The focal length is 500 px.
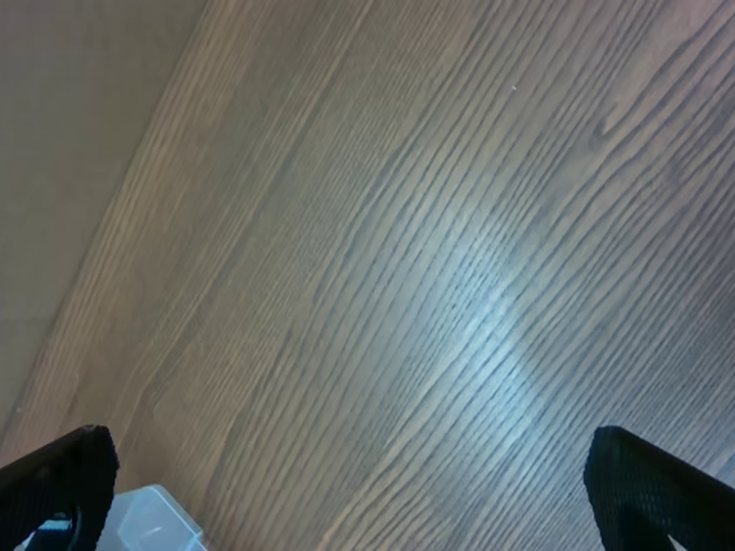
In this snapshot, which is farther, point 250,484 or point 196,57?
point 196,57

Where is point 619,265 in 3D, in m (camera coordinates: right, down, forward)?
(0.159, -0.006, 0.322)

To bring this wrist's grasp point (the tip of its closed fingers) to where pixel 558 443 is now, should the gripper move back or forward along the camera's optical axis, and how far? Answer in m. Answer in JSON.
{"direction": "forward", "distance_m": 0.237}

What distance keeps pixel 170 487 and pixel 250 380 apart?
139mm

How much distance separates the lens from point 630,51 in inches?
12.75

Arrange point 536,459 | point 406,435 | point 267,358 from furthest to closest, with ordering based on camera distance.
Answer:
point 267,358 > point 406,435 > point 536,459

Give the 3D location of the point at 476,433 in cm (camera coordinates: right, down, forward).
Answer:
(7.6, 11.1, 35.1)

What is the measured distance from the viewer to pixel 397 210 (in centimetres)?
38.0

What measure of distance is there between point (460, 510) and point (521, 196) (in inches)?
8.81

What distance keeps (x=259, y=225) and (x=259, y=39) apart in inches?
6.59

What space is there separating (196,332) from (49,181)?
0.20 m

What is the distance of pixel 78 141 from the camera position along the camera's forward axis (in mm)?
443

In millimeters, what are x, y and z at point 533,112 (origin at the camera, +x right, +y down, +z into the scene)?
(113, -112, 345)

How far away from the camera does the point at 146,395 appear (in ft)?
1.55

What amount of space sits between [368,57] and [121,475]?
0.45 m

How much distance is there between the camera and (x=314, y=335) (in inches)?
15.84

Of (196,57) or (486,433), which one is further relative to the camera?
(196,57)

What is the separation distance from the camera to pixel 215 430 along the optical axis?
1.438 feet

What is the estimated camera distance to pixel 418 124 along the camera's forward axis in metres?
0.38

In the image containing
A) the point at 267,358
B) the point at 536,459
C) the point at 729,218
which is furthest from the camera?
the point at 267,358

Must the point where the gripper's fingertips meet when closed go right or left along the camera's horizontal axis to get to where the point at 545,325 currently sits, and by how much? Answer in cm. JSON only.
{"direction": "right", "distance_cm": 12.3}

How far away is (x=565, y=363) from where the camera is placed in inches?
13.06

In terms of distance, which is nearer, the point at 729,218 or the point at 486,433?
the point at 729,218

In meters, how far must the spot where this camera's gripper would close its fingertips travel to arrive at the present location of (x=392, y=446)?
0.30

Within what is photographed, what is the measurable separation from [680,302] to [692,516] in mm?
282

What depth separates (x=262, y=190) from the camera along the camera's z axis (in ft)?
1.40

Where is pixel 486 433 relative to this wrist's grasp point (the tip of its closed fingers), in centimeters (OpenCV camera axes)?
(8.7, 7.6, 25.4)
